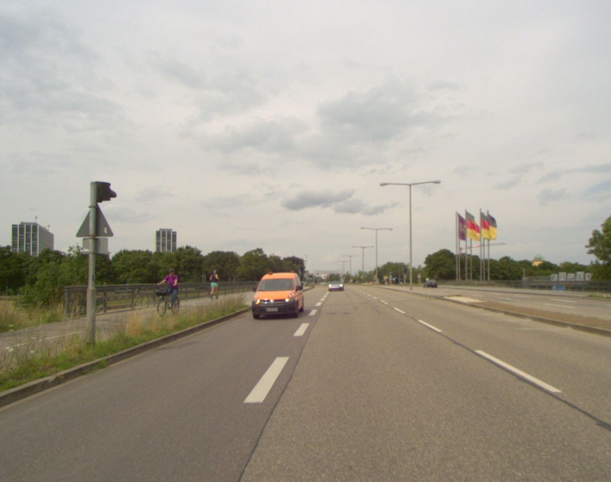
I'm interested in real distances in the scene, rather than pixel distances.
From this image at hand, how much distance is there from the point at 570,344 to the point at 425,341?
10.4 feet

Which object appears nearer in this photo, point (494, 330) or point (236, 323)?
point (494, 330)

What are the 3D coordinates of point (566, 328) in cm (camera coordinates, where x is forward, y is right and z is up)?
(1099, 713, -240)

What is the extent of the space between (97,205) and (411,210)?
34.2m

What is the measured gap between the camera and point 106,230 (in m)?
8.61

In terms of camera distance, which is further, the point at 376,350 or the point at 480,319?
the point at 480,319

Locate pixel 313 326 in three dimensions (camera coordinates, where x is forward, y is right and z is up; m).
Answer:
(13.49, 0.27, -2.86)

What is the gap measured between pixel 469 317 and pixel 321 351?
8.39 metres

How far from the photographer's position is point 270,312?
51.2ft

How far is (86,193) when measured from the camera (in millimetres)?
8656

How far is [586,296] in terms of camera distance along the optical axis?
30.1m

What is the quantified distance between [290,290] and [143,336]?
25.2ft

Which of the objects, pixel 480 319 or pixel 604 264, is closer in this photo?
pixel 480 319

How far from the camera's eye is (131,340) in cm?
996

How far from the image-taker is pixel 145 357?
9121mm

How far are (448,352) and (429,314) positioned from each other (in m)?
8.25

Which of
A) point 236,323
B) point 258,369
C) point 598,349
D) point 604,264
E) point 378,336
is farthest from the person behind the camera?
point 604,264

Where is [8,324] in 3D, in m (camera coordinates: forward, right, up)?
(11.39, -8.01, -2.31)

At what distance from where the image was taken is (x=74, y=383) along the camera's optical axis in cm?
683

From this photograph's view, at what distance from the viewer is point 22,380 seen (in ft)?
20.8

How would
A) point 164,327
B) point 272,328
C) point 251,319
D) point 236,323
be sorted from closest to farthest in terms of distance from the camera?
point 164,327 → point 272,328 → point 236,323 → point 251,319

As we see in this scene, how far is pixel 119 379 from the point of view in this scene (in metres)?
7.21

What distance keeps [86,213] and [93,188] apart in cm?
59
